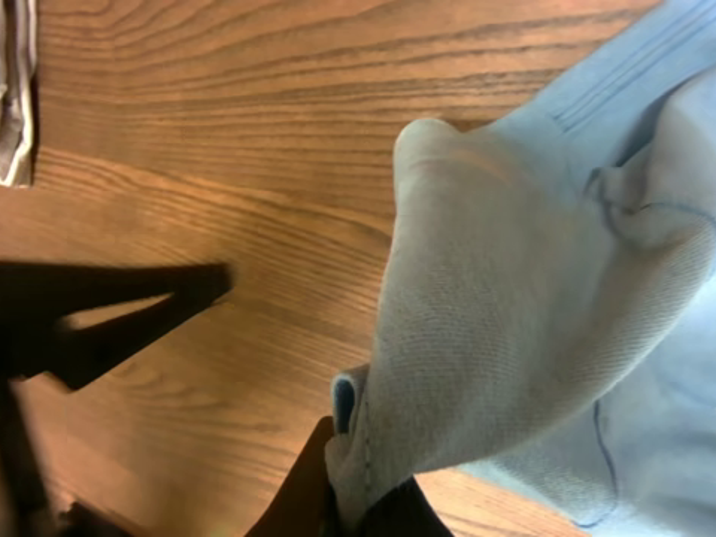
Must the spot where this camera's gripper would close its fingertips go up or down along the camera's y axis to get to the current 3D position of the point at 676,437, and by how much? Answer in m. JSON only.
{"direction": "down", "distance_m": 0.044}

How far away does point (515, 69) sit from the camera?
0.221m

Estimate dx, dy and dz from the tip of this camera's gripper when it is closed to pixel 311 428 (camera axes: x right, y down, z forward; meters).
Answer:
(-0.030, 0.075, 0.236)

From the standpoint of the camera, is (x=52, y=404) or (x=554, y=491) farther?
(x=52, y=404)

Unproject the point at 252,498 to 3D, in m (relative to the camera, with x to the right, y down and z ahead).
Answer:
(-0.082, 0.180, 0.376)

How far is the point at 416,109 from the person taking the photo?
24.5 cm

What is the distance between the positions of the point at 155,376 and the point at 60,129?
206 millimetres

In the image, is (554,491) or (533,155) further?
(554,491)

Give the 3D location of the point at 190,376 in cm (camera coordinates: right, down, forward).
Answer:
(-12.9, 8.3, 37.0)

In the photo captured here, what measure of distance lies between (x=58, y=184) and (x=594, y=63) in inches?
14.94

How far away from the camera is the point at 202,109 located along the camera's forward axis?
30.1cm

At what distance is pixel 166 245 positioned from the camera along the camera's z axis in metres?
0.344

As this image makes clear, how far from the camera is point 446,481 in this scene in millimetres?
296

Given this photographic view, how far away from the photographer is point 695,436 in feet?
0.726

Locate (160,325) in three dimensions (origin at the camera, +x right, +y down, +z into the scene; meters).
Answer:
(-0.075, 0.022, 0.183)

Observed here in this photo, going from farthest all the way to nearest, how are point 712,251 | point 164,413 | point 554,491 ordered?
point 164,413, point 554,491, point 712,251

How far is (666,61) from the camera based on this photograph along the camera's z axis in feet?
0.637

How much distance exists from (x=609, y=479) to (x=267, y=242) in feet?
0.745

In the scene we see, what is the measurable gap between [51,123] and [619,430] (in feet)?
1.400

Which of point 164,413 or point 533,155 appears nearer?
point 533,155

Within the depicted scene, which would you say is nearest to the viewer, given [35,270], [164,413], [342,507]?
[342,507]

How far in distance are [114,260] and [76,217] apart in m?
0.048

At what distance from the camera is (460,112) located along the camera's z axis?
23.6 centimetres

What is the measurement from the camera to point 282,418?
34.0cm

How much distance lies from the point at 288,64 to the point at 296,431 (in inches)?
9.38

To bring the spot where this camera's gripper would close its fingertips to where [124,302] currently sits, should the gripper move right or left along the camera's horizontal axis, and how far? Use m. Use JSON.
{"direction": "left", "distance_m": 0.075}

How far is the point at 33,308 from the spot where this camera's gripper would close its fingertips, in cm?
10.8
